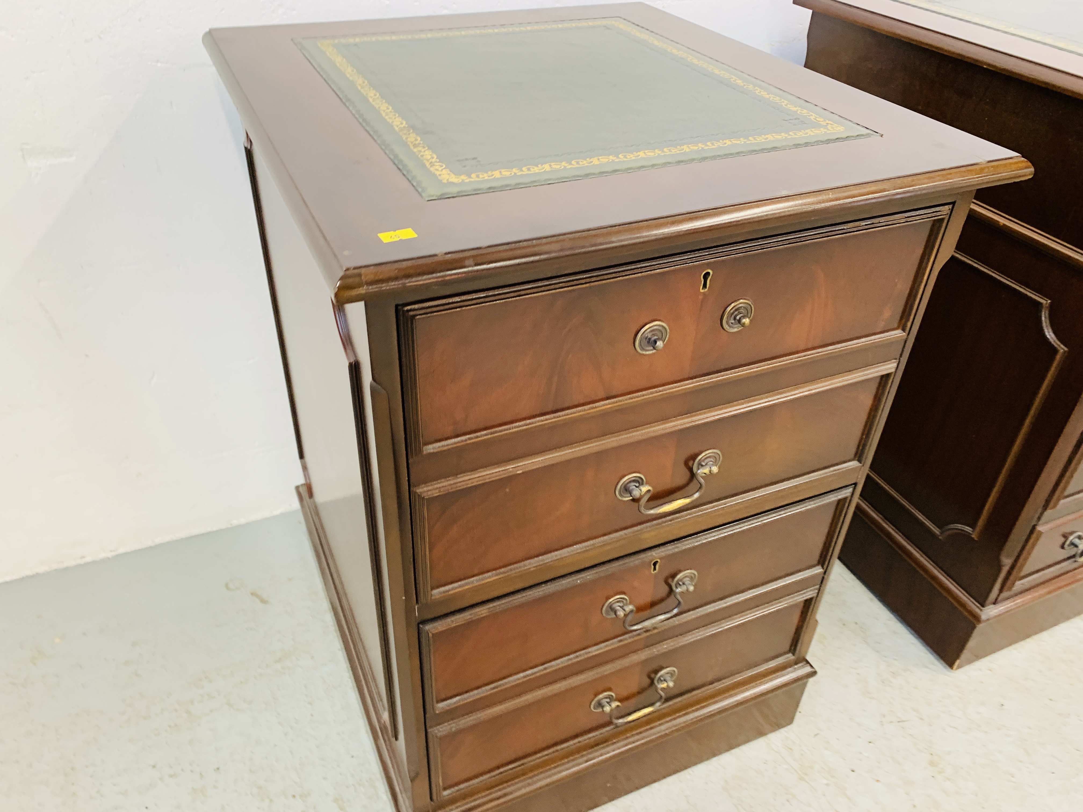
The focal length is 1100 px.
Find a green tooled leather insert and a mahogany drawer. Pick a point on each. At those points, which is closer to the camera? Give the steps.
Green tooled leather insert: pixel (557, 105), depth: about 94.7 cm
Mahogany drawer: pixel (616, 304), depth: about 82.7 cm
Comparison: 82.7 < 94.7
Closer: mahogany drawer
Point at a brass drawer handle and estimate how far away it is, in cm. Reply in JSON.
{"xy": [646, 490], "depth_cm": 94.6}
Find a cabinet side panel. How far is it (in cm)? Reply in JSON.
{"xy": [325, 419], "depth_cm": 107.5}
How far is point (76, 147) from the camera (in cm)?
115.6
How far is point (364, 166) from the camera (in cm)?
82.7
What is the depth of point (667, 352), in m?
0.873
